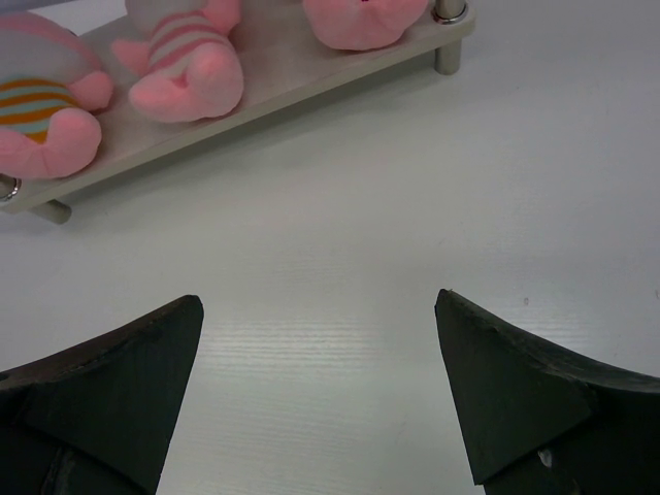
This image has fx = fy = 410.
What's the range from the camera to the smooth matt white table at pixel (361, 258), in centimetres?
36.4 cm, roughly.

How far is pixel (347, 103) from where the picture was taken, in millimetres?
Somewhere near 424 mm.

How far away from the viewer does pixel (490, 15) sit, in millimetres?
Close to 418 mm.

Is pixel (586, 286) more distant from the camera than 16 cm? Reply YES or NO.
YES

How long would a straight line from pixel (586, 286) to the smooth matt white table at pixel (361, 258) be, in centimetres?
approx 17.9 cm

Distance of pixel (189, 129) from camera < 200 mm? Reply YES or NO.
NO

